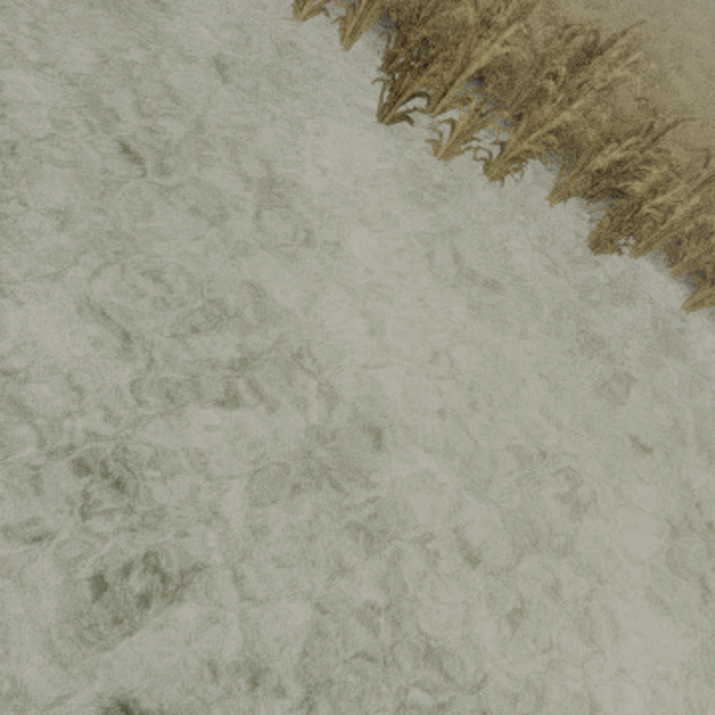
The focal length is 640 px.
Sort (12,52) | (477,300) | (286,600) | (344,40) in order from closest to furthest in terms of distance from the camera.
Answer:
(286,600) < (12,52) < (477,300) < (344,40)

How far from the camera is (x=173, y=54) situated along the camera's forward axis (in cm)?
618

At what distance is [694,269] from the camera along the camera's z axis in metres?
8.45

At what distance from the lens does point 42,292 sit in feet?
14.3

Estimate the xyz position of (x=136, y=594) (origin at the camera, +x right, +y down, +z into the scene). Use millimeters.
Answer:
(-1328, 1375, 3910)

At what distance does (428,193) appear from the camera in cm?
720

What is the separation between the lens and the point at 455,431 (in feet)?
19.0

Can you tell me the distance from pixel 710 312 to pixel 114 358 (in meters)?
7.60

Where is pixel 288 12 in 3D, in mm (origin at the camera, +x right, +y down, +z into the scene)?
(-878, -4402, 7522)

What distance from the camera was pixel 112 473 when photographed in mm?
4119

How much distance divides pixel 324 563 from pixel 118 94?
446 centimetres

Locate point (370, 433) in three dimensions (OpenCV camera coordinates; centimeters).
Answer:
(8, 58, 534)

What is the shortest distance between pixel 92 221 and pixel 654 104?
31.3 feet

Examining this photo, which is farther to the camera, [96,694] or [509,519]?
[509,519]

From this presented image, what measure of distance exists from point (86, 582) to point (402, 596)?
7.14ft

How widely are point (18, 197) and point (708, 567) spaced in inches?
272

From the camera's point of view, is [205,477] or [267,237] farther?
[267,237]

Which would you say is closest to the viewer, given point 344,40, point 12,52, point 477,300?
point 12,52

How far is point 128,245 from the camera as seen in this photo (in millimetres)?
4930

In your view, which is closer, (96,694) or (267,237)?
(96,694)

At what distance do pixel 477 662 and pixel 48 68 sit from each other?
5970 mm

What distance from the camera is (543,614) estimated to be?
5.39 m

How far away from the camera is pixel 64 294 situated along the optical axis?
175 inches
